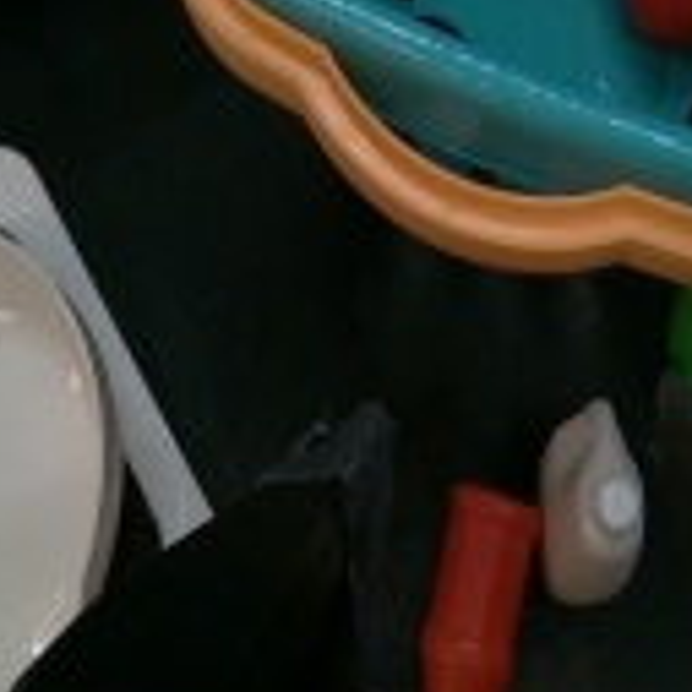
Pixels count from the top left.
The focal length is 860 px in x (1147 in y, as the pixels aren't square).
Work out how far pixel <558, 623> is from the camera's viewpoint. 10.4 inches.
Which is farther away in this picture, pixel <460, 247> or pixel <520, 351>? Pixel <520, 351>.
please estimate depth for pixel <198, 580> 3.7 inches.
What's the z-distance of pixel <160, 427> from the camera? 11.5 inches.
What depth does the camera see pixel <340, 57> at? 7.7 inches.
What's the depth to pixel <313, 171>? 12.5 inches.
